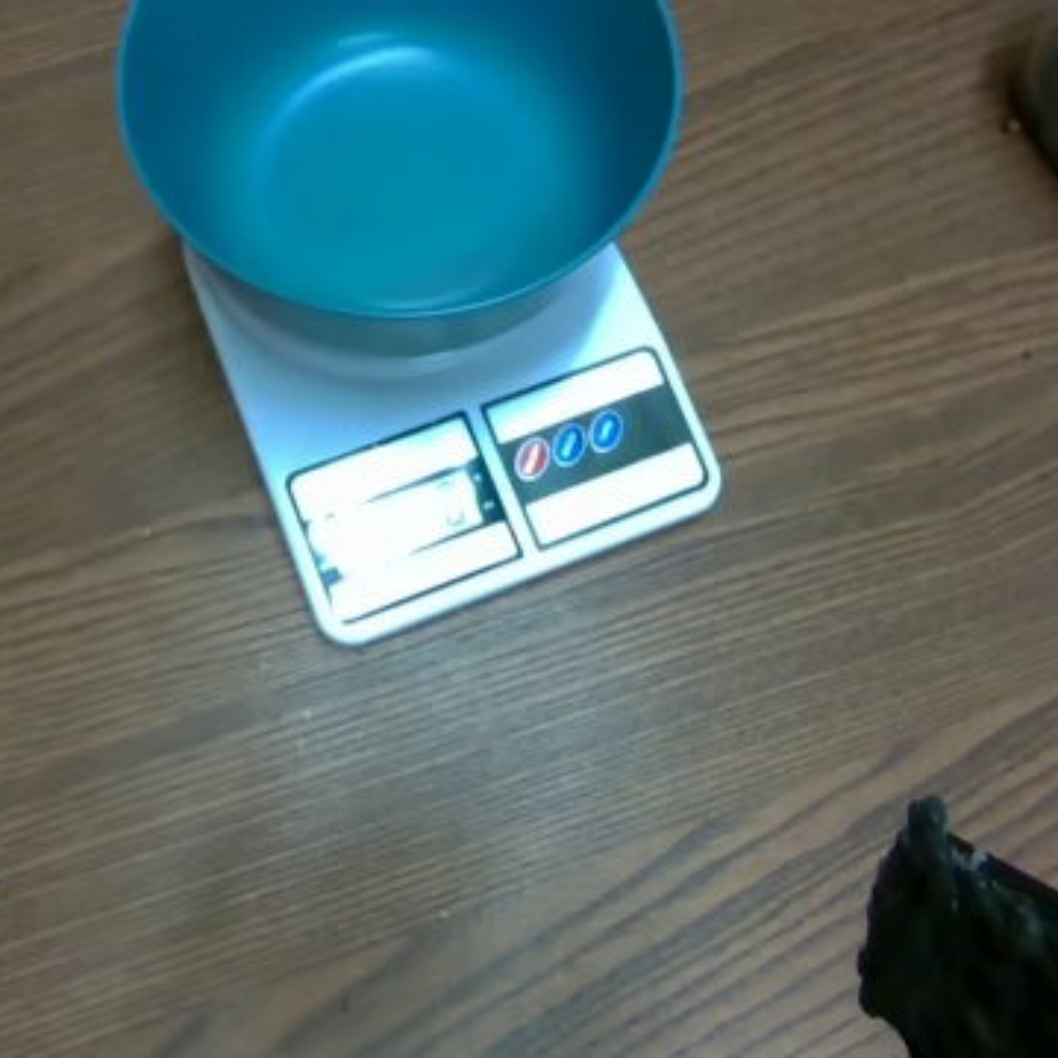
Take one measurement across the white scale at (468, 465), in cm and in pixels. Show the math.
Actual size ≈ 15.1 cm
Edge pixels: (257, 456), (647, 309)
Size in the image = √((647 - 257)² + (456 - 309)²) = 417 px
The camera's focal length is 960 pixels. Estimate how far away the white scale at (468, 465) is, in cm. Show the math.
Distance = focal length · actual size / size in the image = 960 · 15.1 / 417 = 34.8 cm
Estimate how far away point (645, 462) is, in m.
0.34
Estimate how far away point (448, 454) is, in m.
0.33
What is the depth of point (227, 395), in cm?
36.0
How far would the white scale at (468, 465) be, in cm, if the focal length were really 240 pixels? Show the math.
Distance = focal length · actual size / size in the image = 240 · 15.1 / 417 = 8.7 cm
